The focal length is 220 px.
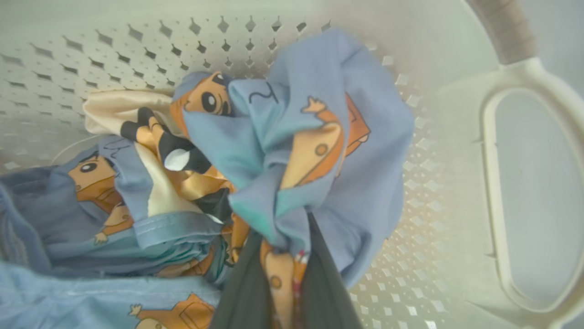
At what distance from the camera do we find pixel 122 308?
0.117 metres

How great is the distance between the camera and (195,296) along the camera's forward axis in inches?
5.32

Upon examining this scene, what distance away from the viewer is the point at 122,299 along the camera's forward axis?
0.380 ft

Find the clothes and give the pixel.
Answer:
(320, 137)

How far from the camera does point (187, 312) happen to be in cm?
13.5

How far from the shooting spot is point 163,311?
128 millimetres
